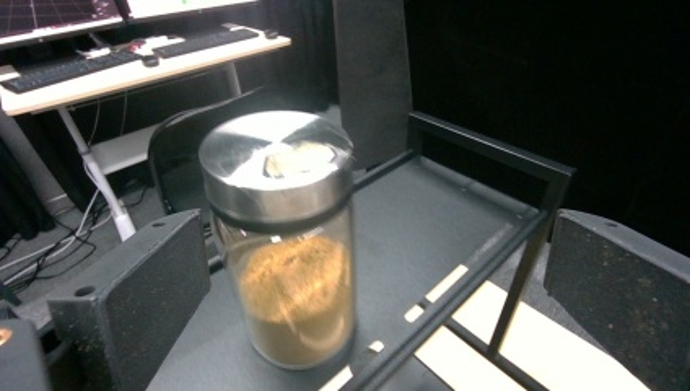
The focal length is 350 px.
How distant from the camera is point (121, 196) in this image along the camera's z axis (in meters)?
1.887

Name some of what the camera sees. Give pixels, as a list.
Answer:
- steel-lidded jar [280,251]

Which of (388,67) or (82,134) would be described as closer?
(388,67)

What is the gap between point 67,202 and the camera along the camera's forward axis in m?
1.833

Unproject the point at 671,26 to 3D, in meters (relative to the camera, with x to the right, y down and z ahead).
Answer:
(0.700, -0.358, 0.750)

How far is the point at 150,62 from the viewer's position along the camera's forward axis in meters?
1.545

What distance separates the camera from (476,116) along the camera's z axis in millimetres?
1215

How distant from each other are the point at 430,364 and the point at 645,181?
821 millimetres

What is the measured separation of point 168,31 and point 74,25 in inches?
17.21

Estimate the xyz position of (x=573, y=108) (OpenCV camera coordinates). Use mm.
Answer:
(633, -238, 961)

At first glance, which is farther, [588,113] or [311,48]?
[311,48]

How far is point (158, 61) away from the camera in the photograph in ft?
5.148

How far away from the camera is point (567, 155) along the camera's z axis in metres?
1.024

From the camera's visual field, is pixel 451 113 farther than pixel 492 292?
Yes

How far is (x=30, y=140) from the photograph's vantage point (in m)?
1.644

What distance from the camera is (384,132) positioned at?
1.496 metres

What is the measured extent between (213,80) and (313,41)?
2.242 feet

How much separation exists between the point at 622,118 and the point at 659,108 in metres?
0.074
